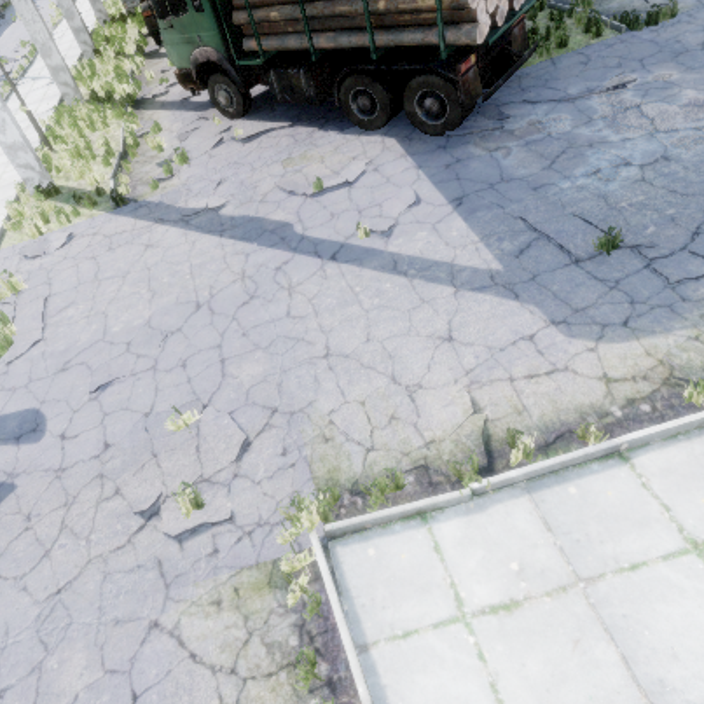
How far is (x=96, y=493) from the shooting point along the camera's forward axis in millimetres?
6728

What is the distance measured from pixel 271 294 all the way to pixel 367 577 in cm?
459

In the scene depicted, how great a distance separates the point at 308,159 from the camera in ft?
37.8

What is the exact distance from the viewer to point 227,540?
6027mm

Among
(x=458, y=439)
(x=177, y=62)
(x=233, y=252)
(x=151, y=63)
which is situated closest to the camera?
(x=458, y=439)

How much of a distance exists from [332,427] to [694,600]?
356cm

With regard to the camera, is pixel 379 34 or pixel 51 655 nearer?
pixel 51 655

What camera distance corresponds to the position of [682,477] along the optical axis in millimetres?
5706

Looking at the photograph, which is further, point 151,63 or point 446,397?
point 151,63

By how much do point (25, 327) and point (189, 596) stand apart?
20.7 ft

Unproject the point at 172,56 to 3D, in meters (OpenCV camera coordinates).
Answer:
(-4.71, -7.74, 13.48)

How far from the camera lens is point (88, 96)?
18.7 m

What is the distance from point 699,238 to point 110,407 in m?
8.16

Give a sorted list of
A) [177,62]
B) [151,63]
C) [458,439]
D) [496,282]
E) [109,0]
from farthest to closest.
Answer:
[109,0]
[151,63]
[177,62]
[496,282]
[458,439]

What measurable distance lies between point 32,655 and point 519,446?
528 centimetres

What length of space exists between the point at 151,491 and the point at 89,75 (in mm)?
19020

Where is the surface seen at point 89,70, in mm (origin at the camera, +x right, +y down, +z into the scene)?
(-10587, -11387, 20461)

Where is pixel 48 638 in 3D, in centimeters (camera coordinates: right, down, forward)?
(-311, 290, 563)

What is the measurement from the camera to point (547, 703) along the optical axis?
4724mm

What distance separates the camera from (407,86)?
10.6 m

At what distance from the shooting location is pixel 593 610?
201 inches

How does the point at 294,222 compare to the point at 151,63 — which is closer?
the point at 294,222

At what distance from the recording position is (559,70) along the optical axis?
39.0 ft
